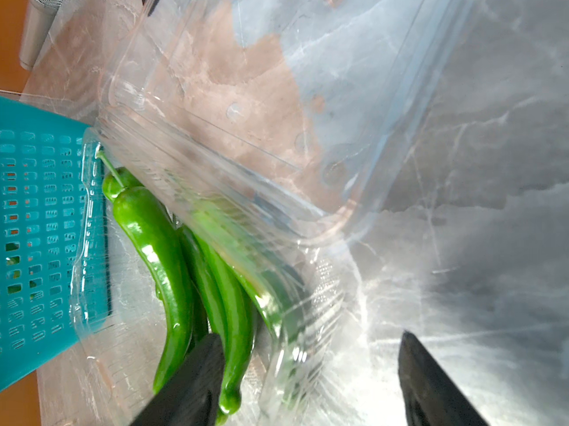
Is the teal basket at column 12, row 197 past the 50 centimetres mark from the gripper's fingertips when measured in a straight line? nope
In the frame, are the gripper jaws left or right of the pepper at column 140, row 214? right
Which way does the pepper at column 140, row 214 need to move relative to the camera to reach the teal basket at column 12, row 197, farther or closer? farther
